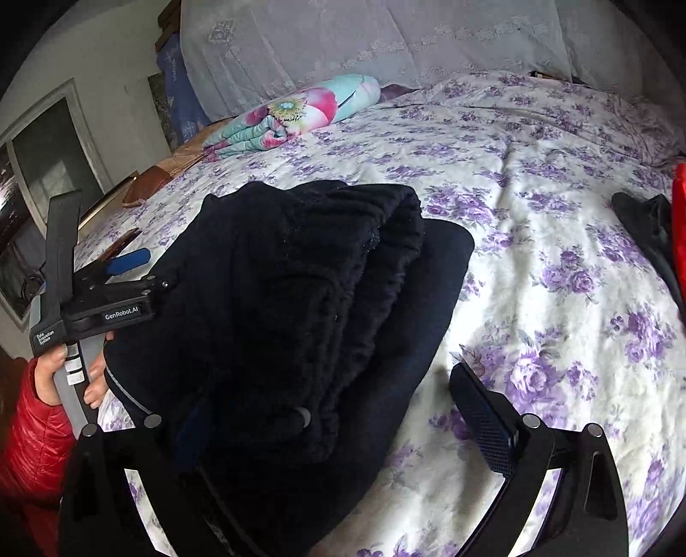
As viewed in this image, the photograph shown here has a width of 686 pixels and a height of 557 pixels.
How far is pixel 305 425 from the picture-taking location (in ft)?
0.249

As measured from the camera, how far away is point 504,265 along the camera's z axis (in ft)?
0.488

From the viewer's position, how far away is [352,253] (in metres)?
0.095

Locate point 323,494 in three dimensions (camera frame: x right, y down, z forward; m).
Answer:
(-0.007, 0.071, 0.073)

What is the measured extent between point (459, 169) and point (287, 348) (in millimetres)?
268

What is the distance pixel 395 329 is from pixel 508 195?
19.5 cm

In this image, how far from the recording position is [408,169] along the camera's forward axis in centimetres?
27.2

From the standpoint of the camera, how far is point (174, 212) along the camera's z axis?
15.96 inches

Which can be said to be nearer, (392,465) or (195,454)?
(195,454)

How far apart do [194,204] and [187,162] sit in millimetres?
522

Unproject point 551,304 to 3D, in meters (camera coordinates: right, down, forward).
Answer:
(0.119, 0.007, 0.118)

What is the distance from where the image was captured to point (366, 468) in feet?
0.260

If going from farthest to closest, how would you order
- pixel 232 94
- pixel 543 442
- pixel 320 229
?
1. pixel 232 94
2. pixel 320 229
3. pixel 543 442

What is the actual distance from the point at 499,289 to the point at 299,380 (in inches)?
4.90

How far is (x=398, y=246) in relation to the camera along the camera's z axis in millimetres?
117

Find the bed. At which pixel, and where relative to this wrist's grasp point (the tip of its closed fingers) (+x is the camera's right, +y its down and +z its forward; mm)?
(535, 214), offset (161, -103, 45)

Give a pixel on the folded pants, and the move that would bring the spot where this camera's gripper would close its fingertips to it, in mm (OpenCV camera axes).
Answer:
[299, 300], offset (-17, -34, -37)

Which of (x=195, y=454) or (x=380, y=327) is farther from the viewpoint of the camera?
(x=380, y=327)

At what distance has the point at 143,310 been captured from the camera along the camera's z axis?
0.457ft
